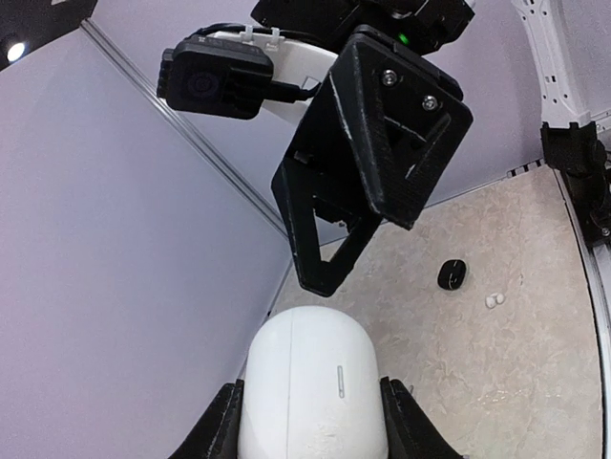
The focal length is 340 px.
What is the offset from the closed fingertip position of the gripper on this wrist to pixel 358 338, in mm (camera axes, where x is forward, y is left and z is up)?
(1, -14, 19)

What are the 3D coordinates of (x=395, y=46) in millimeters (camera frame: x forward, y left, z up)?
(137, -41, 85)

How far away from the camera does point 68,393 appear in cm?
48.0

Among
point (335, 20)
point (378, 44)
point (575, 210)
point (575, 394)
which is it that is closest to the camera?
point (378, 44)

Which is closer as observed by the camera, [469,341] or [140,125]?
[469,341]

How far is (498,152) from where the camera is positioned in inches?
24.85

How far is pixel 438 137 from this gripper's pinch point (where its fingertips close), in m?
0.115

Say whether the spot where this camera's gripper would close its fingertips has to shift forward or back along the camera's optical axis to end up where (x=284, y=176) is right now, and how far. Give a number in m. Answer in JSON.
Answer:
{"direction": "forward", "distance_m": 0.078}

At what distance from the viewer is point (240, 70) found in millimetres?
140

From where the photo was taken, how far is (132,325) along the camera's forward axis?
62.5 centimetres

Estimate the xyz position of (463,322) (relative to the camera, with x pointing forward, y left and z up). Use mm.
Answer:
(449, -231, -136)

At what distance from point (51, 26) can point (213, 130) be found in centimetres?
242.8

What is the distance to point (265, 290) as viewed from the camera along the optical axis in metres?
0.911

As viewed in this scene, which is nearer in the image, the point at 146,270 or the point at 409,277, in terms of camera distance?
the point at 409,277

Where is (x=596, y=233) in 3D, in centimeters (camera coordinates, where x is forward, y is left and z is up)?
(35.3, -40.8, -0.5)

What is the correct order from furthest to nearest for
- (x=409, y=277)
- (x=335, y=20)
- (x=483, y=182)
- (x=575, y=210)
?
(x=483, y=182), (x=409, y=277), (x=575, y=210), (x=335, y=20)

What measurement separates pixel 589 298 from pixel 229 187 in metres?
0.865

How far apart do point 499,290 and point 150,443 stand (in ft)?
2.360

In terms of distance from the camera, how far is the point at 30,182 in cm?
53.5

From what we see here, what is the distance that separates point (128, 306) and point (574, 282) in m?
0.792

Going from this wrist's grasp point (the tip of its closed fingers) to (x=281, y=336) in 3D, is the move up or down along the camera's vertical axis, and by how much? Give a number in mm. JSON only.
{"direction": "up", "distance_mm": 20}

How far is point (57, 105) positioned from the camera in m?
0.608

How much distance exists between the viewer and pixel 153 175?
0.764m

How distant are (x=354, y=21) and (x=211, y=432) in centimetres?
23.8

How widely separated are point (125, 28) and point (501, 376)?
3.474ft

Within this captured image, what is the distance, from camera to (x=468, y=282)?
1.622ft

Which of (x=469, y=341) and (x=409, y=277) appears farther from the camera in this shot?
(x=409, y=277)
